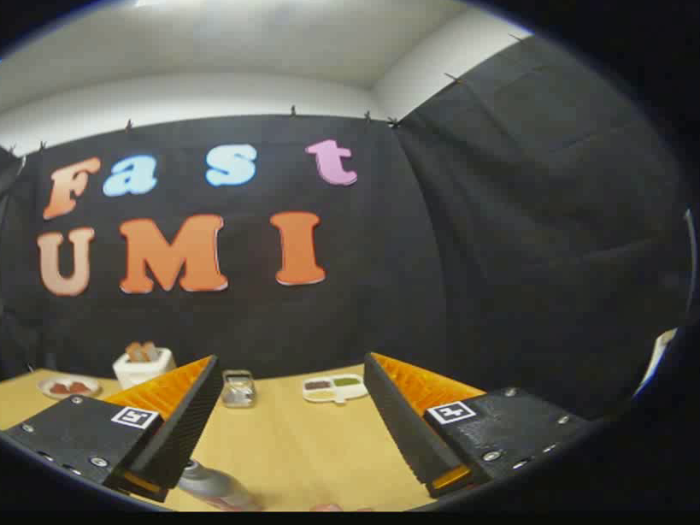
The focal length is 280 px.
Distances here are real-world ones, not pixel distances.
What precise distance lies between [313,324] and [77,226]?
2.488ft

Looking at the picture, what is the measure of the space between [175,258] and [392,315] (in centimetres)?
63.6

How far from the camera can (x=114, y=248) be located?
20.63 inches

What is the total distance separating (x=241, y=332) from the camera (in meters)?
0.633

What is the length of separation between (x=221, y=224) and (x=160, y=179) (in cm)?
24.7

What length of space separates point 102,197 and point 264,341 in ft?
2.177

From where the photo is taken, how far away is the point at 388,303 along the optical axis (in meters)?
0.807

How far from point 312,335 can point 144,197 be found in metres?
0.637

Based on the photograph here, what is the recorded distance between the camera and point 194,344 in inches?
22.85

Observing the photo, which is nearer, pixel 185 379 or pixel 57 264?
pixel 185 379

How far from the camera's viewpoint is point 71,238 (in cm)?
46.4

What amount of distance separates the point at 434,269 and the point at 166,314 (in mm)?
816

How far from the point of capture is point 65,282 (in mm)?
443

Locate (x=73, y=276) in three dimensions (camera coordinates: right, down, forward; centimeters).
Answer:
(-73.5, 5.4, 45.7)

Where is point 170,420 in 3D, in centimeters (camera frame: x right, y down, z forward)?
(-5.7, 6.5, 6.4)

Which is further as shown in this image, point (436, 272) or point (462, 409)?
point (436, 272)

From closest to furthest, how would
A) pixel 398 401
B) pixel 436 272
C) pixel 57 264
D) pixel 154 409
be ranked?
pixel 154 409
pixel 398 401
pixel 57 264
pixel 436 272

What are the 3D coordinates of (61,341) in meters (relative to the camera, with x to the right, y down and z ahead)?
(-0.779, 0.280, 0.409)

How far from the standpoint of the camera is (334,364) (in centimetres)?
71.6

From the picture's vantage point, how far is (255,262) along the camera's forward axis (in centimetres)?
67.3

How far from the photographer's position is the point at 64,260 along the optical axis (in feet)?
1.469

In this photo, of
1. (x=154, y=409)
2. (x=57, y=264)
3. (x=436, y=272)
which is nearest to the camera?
(x=154, y=409)

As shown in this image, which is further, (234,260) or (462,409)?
(234,260)
